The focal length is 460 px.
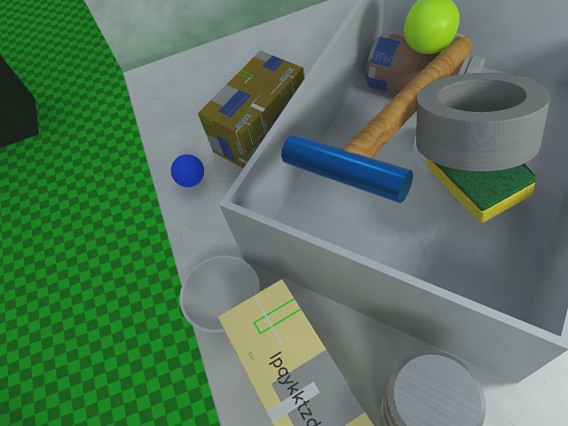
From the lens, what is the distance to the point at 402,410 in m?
0.318

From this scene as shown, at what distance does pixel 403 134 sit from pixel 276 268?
247mm

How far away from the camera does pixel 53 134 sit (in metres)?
1.932

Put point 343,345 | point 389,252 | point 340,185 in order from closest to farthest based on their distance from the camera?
point 343,345, point 389,252, point 340,185

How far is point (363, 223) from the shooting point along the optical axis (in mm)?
533

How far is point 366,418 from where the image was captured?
338 mm

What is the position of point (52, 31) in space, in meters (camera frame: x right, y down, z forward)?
(-1.160, -0.911, 2.315)

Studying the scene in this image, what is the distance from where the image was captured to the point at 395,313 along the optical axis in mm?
435

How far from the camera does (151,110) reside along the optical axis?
676 millimetres

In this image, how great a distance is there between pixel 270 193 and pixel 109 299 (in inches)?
46.25

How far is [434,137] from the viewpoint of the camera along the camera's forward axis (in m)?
0.417

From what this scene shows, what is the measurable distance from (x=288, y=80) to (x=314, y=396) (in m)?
0.370

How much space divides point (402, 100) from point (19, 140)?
1938mm

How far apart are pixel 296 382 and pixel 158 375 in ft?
3.679

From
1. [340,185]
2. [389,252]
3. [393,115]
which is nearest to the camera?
[393,115]

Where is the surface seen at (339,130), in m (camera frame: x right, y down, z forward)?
(0.073, -0.110, 0.609)

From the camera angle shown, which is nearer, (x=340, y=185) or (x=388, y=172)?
(x=388, y=172)

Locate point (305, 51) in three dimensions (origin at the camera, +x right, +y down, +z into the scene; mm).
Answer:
(33, -246, 702)

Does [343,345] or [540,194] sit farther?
[540,194]

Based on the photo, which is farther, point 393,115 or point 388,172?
point 393,115

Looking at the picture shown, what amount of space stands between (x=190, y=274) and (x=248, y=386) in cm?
13.1

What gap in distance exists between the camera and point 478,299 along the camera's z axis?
1.544 feet

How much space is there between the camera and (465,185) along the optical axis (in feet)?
1.480
